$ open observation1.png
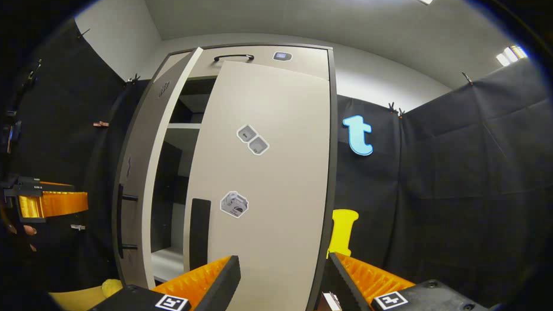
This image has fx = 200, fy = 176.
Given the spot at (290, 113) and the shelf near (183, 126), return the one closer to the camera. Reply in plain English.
The spot at (290, 113) is nearer the lens.
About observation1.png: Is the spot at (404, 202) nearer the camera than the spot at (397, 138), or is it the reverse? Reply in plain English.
The spot at (404, 202) is closer to the camera.
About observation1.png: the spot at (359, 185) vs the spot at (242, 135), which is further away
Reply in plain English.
The spot at (359, 185) is more distant.
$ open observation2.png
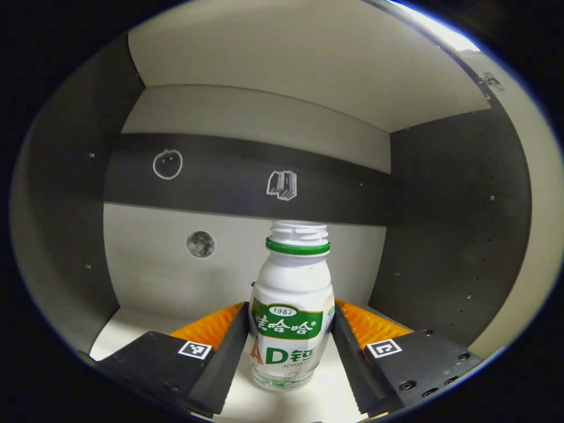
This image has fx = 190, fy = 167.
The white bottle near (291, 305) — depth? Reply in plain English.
Estimated at 0.093 m.
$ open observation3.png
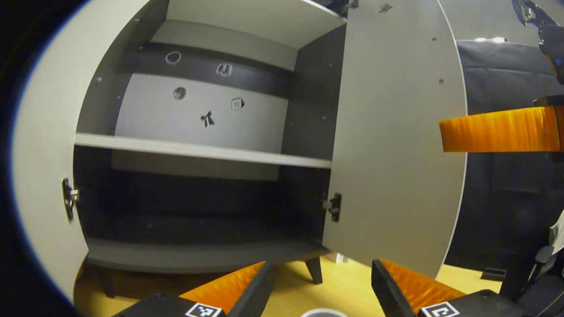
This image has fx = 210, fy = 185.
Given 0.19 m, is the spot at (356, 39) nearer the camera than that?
No
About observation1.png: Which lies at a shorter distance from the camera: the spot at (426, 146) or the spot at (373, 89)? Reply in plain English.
The spot at (426, 146) is nearer the lens.
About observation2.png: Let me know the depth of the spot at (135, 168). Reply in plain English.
Roughly 0.209 m from the viewpoint.
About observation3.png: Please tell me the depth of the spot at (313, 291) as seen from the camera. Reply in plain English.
Looks like 0.409 m.
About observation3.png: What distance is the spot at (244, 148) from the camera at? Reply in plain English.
It's roughly 0.598 m from the lens.
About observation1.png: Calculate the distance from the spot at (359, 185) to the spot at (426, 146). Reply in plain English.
My estimate is 0.470 m.
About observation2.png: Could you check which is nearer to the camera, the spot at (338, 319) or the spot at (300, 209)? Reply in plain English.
The spot at (338, 319) is nearer the lens.
